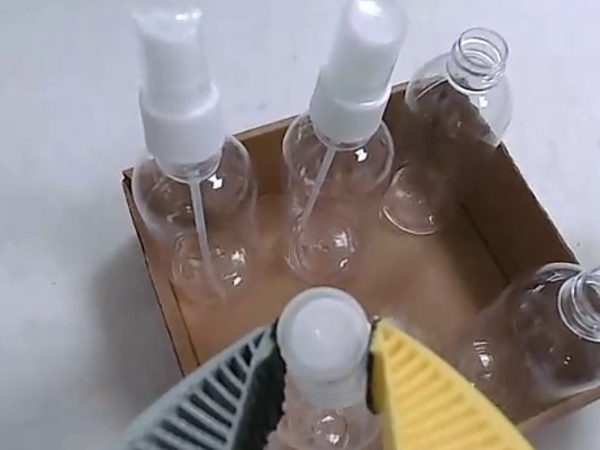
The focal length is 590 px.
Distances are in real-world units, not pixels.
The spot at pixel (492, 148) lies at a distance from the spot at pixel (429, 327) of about 9 cm.
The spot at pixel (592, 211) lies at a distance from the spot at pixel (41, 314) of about 27 cm.
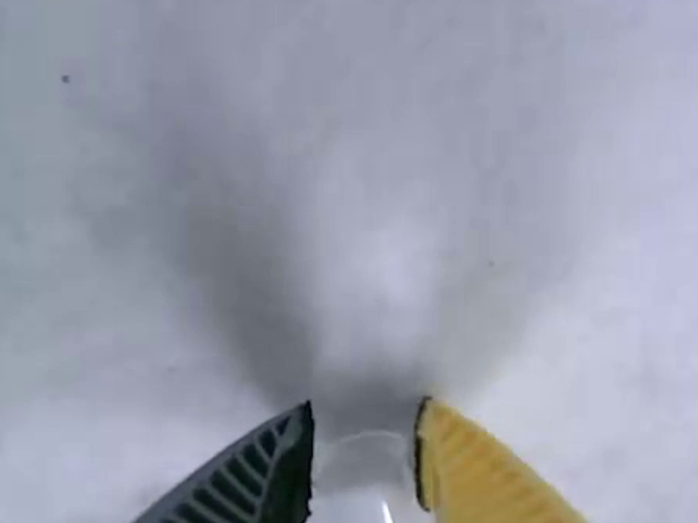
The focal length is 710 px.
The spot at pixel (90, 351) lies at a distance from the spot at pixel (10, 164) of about 3 cm.
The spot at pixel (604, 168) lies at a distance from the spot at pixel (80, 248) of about 8 cm.
